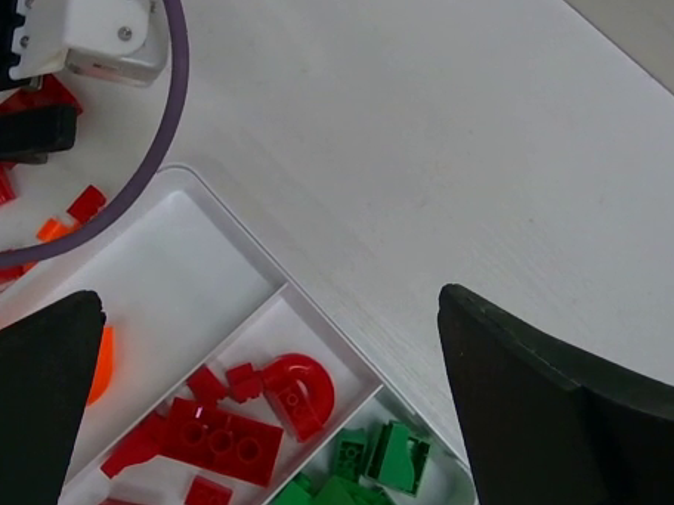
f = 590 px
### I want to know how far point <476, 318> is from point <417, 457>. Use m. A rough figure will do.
I'd say 0.24 m.

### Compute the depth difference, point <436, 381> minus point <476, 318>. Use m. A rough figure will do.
Roughly 0.26 m farther from the camera.

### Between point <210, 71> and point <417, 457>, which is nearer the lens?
Point <417, 457> is nearer the lens.

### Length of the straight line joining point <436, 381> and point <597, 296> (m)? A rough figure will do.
roughly 0.13 m

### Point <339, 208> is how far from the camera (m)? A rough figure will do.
That's 0.40 m.

